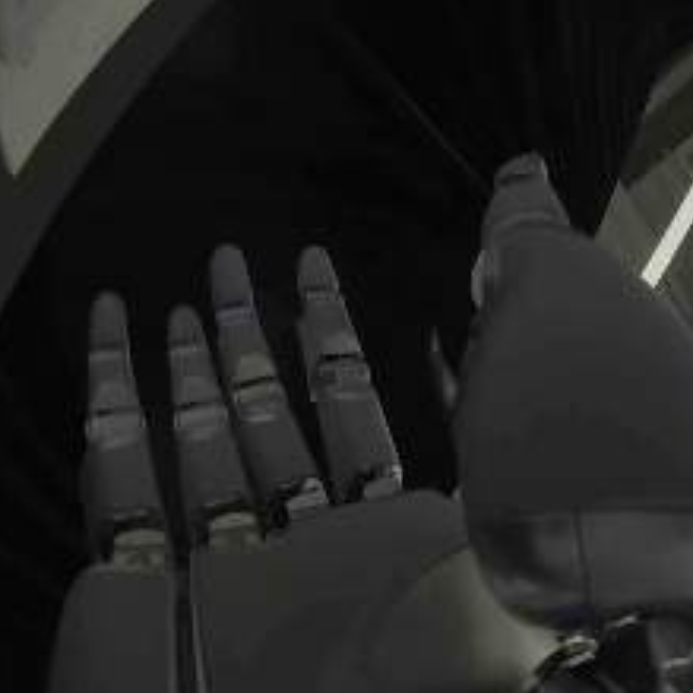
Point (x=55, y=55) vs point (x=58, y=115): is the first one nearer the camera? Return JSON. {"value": true}
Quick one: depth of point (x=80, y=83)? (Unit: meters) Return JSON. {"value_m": 0.248}
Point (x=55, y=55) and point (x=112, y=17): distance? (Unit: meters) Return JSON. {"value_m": 0.061}
